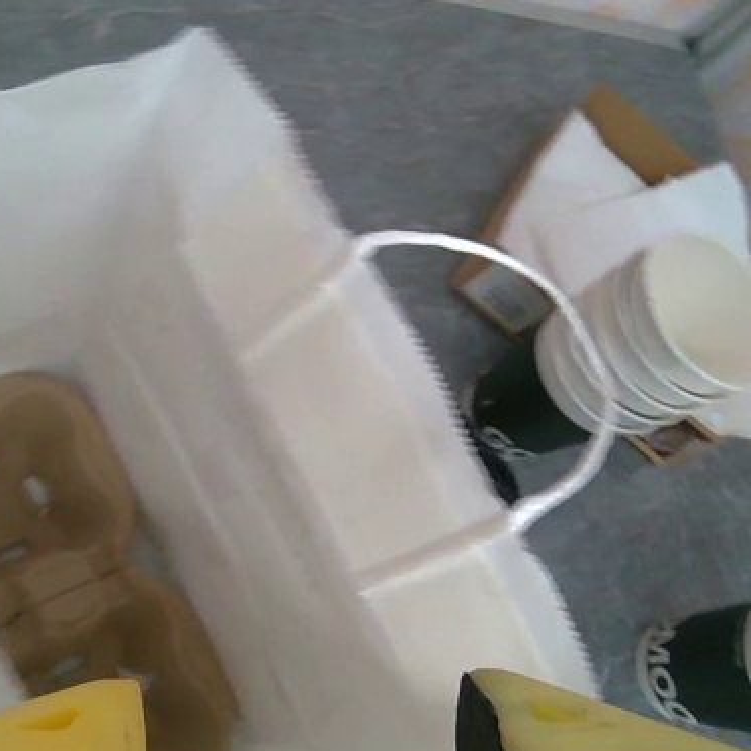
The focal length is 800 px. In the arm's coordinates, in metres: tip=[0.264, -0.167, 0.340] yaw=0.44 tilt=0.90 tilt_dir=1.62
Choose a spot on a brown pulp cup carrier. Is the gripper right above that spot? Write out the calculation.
Brown pulp cup carrier: at (17, 458)
Spot straight below the gripper: (12, 716)
Gap right in the picture ≈ -0.013 m
Gap up in the picture ≈ 0.123 m
Picture right, in the arm's axes = (cos(yaw), sin(yaw)) = (cos(0.44), sin(0.44)) = (0.905, 0.426)
Picture up, in the arm's axes = (-sin(yaw), cos(yaw)) = (-0.426, 0.905)
Move = gap right × picture right + gap up × picture up = -0.013 × (0.905, 0.426) + 0.123 × (-0.426, 0.905) = (-0.064, 0.106) m
Target = tip + move = (0.264, -0.167) + (-0.064, 0.106) = (0.200, -0.061) m
Length of the move = √((-0.064)² + 0.106²) = 0.124 m
Lined up (within 0.02 m)? 0.124 ≥ 0.02, so no
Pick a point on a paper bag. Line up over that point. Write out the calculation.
Paper bag: at (120, 229)
Spot straight below the gripper: (12, 716)
Gap right in the picture ≈ 0.000 m
Gap up in the picture ≈ 0.158 m
Picture right, in the arm's axes = (cos(yaw), sin(yaw)) = (cos(0.44), sin(0.44)) = (0.905, 0.426)
Picture up, in the arm's axes = (-sin(yaw), cos(yaw)) = (-0.426, 0.905)
Move = gap right × picture right + gap up × picture up = 0.000 × (0.905, 0.426) + 0.158 × (-0.426, 0.905) = (-0.067, 0.143) m
Target = tip + move = (0.264, -0.167) + (-0.067, 0.143) = (0.197, -0.024) m
Length of the move = √((-0.067)² + 0.143²) = 0.158 m
Lined up before the move (within 0.02 m)? 0.158 ≥ 0.02, so no
